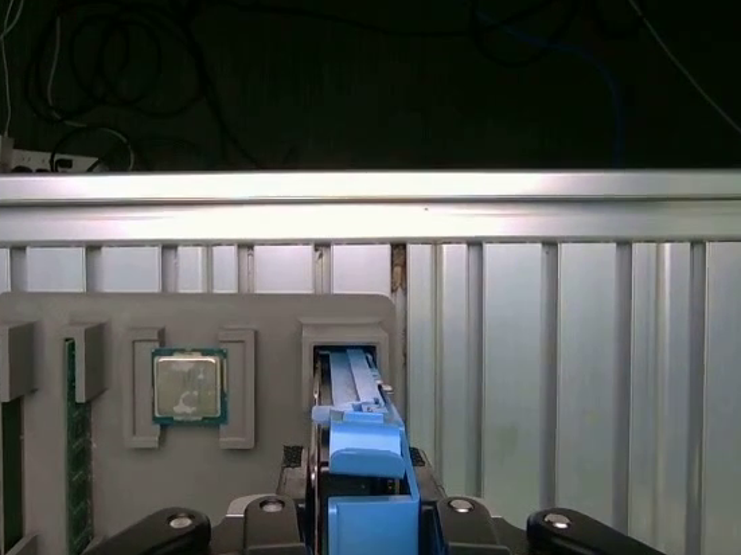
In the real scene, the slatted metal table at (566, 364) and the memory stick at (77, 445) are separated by 0.253 m, point to point.
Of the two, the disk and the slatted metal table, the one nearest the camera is the disk.
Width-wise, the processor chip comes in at 0.035 m.
